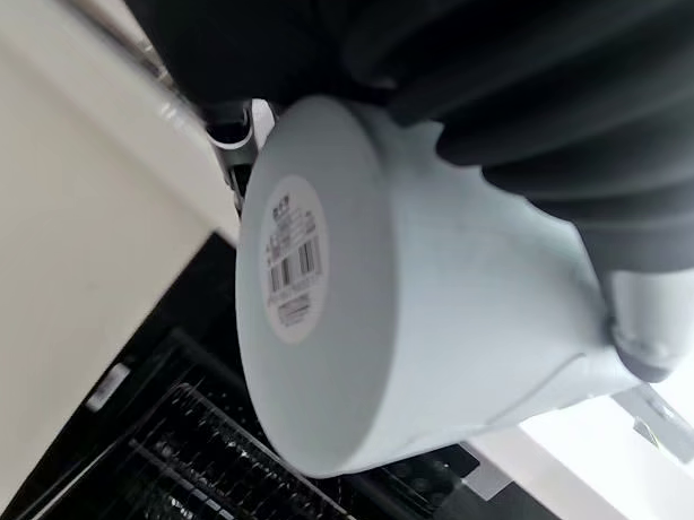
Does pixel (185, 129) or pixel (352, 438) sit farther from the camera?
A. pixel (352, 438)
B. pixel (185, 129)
B.
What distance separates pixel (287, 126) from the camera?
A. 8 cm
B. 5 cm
A.
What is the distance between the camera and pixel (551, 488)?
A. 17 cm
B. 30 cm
B.
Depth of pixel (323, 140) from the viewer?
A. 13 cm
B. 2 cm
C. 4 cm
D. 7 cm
D.
